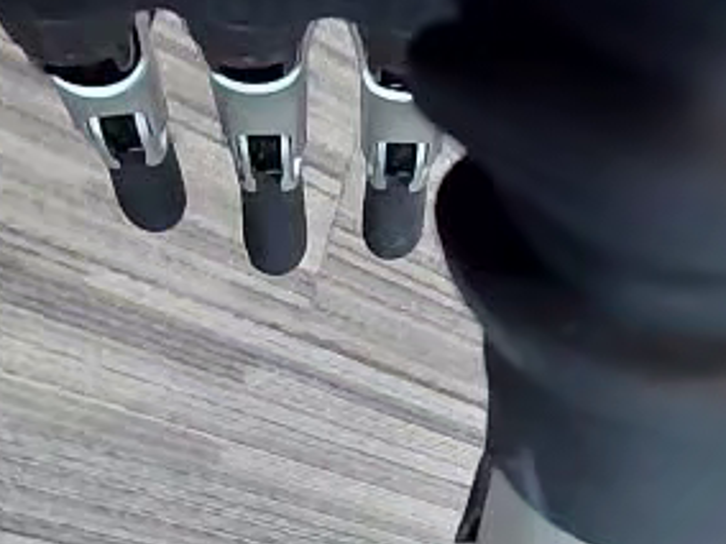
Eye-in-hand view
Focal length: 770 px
A string stretched from the surface at (630, 249) to the surface at (233, 282) would measure 46.4 centimetres.
In camera coordinates, the surface at (545, 463) has a depth of 9.8 centimetres.
In terms of distance to the camera, between the surface at (660, 174) and the surface at (371, 37) the larger belongs to the surface at (371, 37).
The actual distance between the surface at (596, 243) and the surface at (660, 174) is close to 1.0 centimetres.
Measured from the camera, the surface at (630, 249) is 6.8 centimetres away.
The distance between the lens and the surface at (632, 386) is 7.8 centimetres.
Comparing how far the surface at (233, 282) and the surface at (596, 243) are from the camera, the farther is the surface at (233, 282).
The estimated distance from the surface at (371, 37) to the surface at (545, 463) is 6.1 centimetres.
